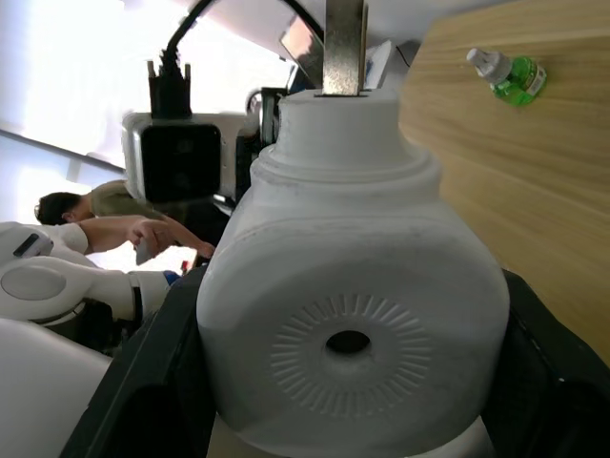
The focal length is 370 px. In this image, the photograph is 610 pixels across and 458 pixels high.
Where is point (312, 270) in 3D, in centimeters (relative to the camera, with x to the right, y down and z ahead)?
(0.1, 0.7, 6.1)

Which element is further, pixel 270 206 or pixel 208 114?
pixel 208 114

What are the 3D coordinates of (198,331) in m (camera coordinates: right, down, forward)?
(-0.020, 0.020, 0.069)

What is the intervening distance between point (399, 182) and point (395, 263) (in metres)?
0.015

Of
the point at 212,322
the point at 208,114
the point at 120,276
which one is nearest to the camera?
the point at 212,322

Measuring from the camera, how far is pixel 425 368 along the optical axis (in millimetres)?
70

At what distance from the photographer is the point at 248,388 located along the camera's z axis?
71 mm

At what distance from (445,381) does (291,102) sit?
0.196 ft

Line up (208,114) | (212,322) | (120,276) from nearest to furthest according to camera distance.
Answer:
(212,322) → (208,114) → (120,276)

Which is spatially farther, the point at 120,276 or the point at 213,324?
the point at 120,276

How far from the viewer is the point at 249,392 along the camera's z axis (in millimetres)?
72

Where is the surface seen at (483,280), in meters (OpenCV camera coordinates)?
(0.030, 0.009, 0.062)

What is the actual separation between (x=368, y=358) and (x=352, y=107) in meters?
0.046

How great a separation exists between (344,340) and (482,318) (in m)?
0.026

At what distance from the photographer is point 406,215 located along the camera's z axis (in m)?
0.063

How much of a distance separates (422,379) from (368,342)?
0.012 metres

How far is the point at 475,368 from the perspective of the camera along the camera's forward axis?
69 mm

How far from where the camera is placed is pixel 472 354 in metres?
0.067

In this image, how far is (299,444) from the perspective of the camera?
7.7 centimetres

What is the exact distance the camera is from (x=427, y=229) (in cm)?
6.1

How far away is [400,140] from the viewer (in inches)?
2.76

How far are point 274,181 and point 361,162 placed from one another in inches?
0.64

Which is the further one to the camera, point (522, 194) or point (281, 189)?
point (522, 194)
